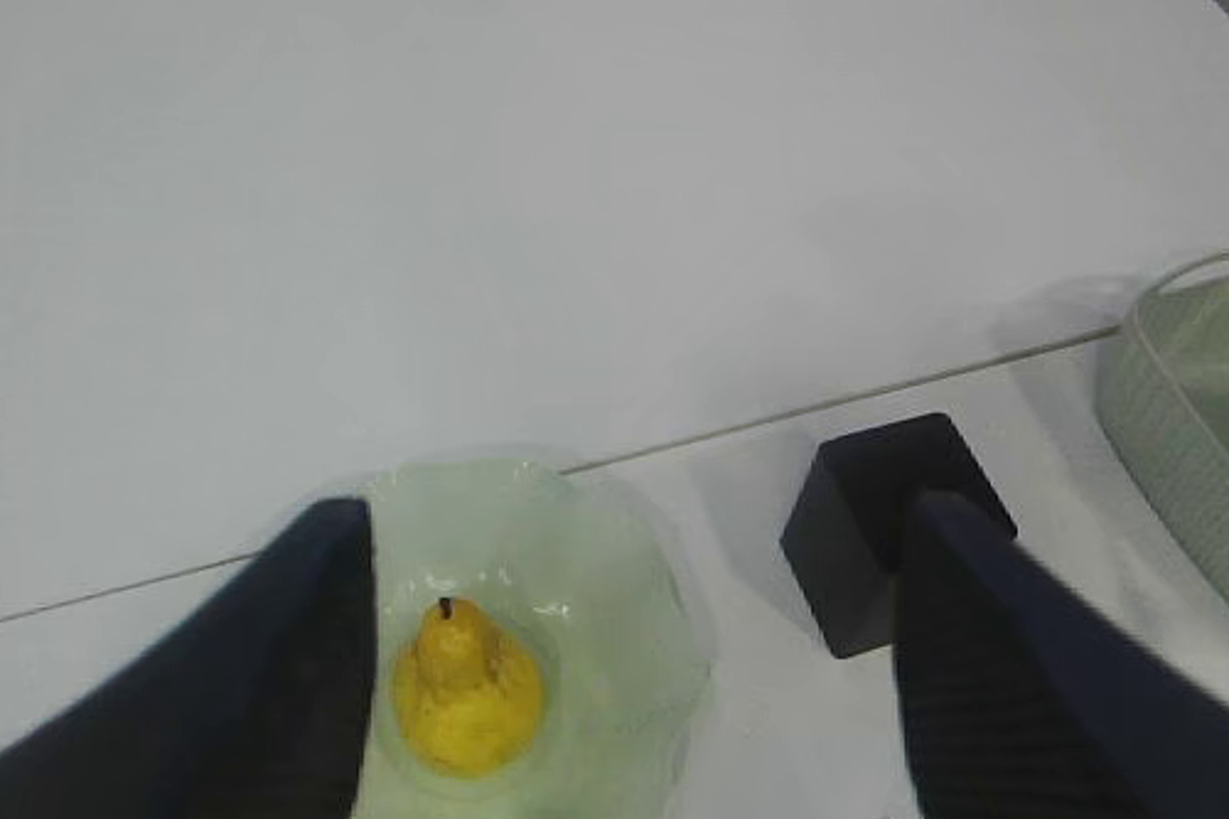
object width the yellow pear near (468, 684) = 7.2 cm
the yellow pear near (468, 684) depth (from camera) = 54.8 cm
